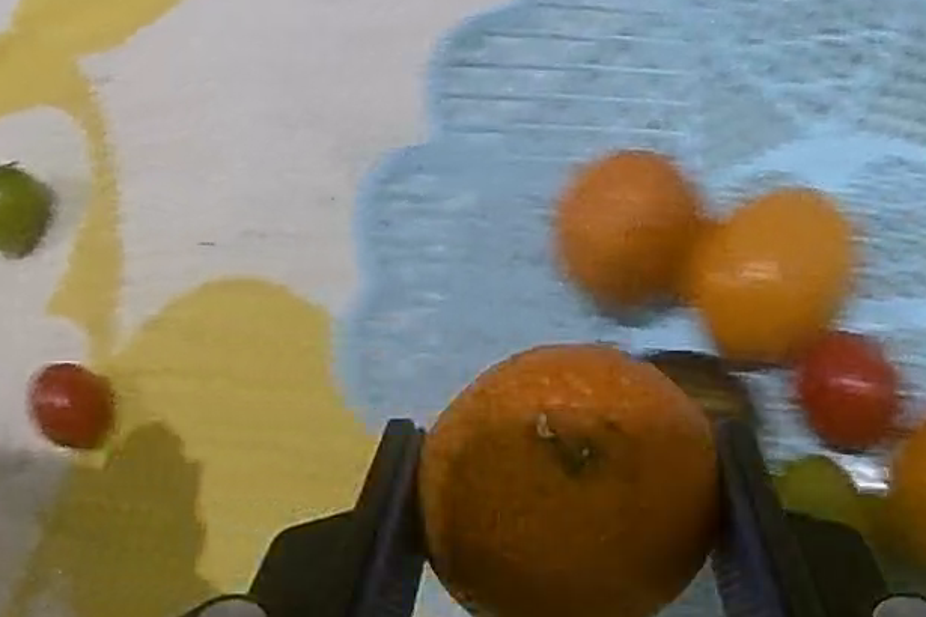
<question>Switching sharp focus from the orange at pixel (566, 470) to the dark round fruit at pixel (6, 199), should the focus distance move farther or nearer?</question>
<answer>Farther</answer>
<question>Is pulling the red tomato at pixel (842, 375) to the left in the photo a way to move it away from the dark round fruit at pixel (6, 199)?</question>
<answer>No</answer>
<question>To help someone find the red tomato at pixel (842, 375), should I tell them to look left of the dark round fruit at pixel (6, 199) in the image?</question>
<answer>No</answer>
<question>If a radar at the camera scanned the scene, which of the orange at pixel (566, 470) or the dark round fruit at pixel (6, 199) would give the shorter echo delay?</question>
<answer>The orange</answer>
